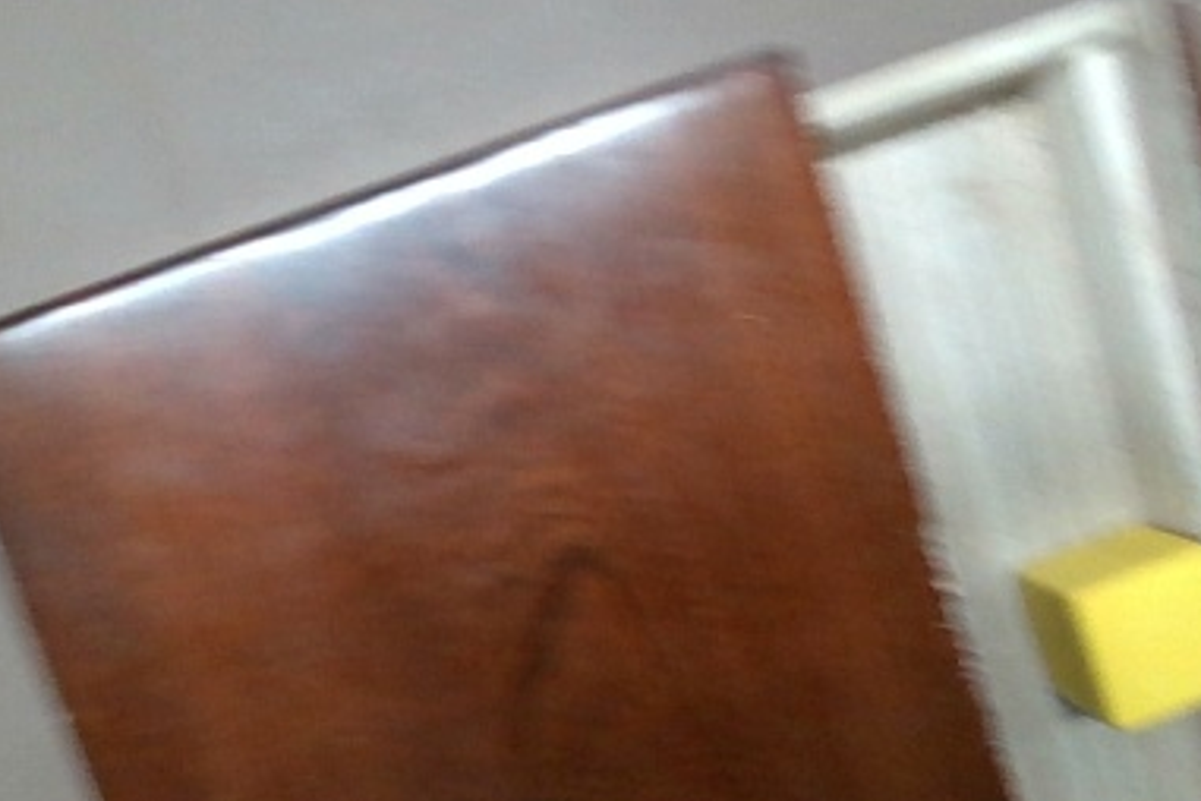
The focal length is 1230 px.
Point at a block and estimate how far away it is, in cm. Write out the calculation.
Pixel: (1133, 610)
Opposite edges: (1108, 534), (1169, 716)
Apparent size = √((1169 - 1108)² + (716 - 534)²) = 192 px
True size ≈ 6.4 cm
Depth = focal length · true size / apparent size = 1230 · 6.4 / 192 = 41.0 cm
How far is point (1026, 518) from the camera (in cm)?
43.8
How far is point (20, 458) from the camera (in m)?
0.347
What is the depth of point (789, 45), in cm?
54.0
